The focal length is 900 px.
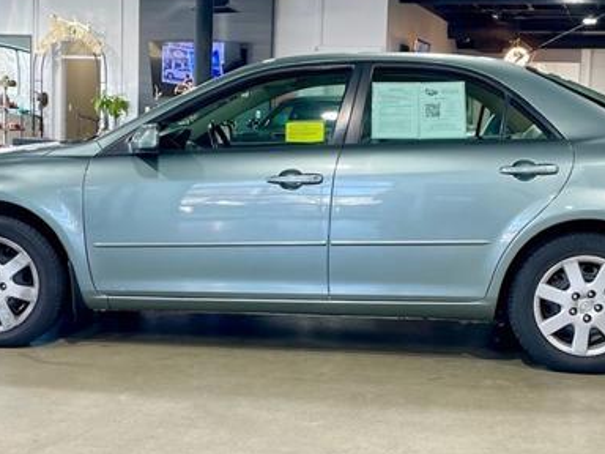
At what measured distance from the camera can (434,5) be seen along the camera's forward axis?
1819cm

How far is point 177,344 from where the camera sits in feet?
13.0

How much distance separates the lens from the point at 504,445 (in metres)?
2.78

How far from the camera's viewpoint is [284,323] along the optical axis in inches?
174

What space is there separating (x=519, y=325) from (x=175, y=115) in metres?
1.65

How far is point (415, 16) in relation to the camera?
17936mm

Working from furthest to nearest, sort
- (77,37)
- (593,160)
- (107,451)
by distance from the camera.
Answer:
(77,37) > (593,160) > (107,451)

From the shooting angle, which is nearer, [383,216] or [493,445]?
[493,445]

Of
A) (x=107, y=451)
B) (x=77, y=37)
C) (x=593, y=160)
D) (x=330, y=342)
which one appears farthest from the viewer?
(x=77, y=37)

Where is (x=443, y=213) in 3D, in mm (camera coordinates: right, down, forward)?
(550, -52, 3488)

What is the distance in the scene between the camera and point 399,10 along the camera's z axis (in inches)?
656

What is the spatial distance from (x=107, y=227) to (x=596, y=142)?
1.99m

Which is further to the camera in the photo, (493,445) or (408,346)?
(408,346)

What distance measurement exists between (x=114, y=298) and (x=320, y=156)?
41.5 inches

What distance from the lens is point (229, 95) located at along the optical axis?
3791mm

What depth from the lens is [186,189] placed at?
3662 mm

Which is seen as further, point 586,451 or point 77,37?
point 77,37

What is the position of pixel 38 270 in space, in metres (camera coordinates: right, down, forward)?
(-1.10, 0.18, 3.78)

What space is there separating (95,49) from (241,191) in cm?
1432

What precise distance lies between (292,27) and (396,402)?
44.2 feet

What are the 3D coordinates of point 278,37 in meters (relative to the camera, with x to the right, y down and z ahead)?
(-0.44, -3.42, 16.11)

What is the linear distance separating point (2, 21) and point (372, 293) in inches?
624

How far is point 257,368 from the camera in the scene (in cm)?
361
